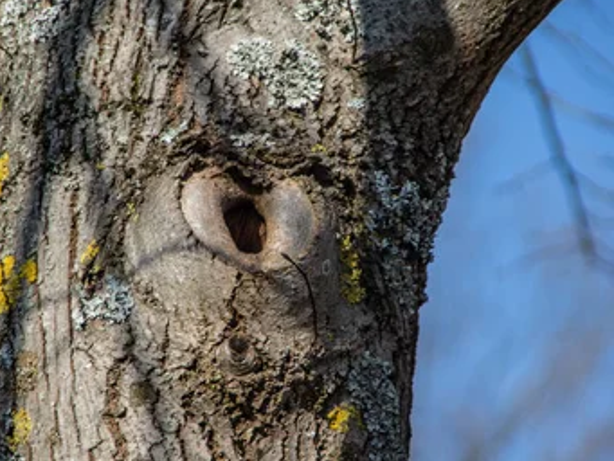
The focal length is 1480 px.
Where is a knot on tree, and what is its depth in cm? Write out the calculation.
Pixel: (249, 220)
Opposite edges: (182, 198), (314, 238)
Apparent size = sqrt((314 - 182)^2 + (238 - 198)^2) = 138 px
Actual size ≈ 9.5 cm
Depth = focal length * actual size / apparent size = 1480 * 9.5 / 138 = 101.9 cm
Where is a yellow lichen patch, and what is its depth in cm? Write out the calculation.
Pixel: (352, 271)
Opposite edges: (346, 235), (355, 303)
Apparent size = sqrt((355 - 346)^2 + (303 - 235)^2) = 69 px
Actual size ≈ 4.8 cm
Depth = focal length * actual size / apparent size = 1480 * 4.8 / 69 = 103.0 cm
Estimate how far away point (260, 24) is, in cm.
106.2
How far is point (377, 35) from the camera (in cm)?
106.7
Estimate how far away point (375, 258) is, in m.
1.043
